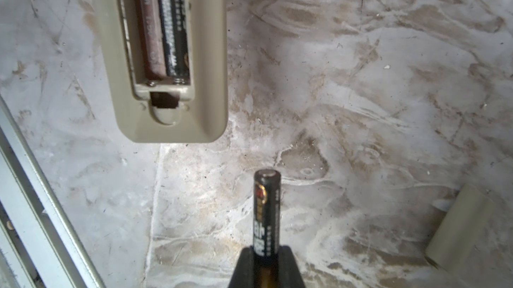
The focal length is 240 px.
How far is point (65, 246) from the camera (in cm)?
18.9
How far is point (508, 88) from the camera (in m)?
0.167
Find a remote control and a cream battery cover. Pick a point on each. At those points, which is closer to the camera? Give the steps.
Remote control: at (211, 61), depth ~ 9.5 cm
Cream battery cover: at (460, 226), depth ~ 16.0 cm
Comparison: 9.5 < 16.0
Closer to the camera: remote control
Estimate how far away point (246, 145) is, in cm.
17.9
